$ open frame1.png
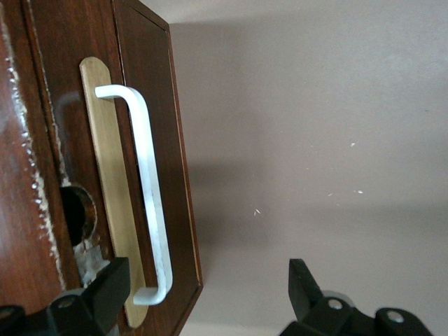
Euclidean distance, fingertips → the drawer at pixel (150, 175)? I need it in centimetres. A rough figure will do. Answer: 8
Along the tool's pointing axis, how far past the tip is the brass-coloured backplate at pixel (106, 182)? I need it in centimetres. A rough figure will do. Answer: 3
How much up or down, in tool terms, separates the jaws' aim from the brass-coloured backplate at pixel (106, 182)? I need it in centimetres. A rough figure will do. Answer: 5 up
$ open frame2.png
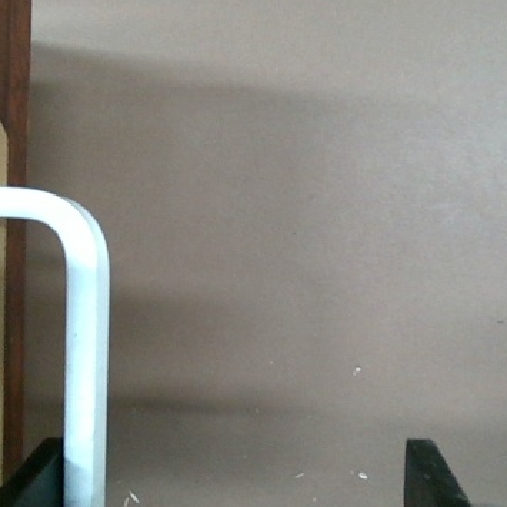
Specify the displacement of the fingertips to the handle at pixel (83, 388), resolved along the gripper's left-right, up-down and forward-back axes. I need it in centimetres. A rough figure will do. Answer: 4 left, then 4 up, then 3 back
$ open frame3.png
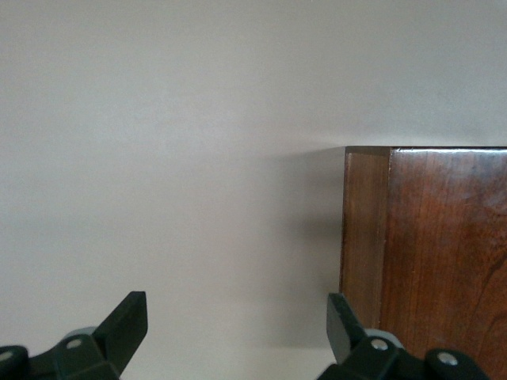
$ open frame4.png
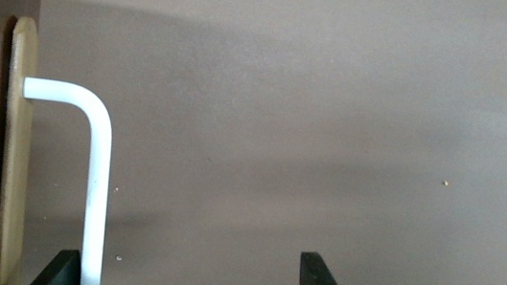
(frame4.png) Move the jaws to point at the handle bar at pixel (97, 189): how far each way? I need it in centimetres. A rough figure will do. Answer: 3 left, then 5 up
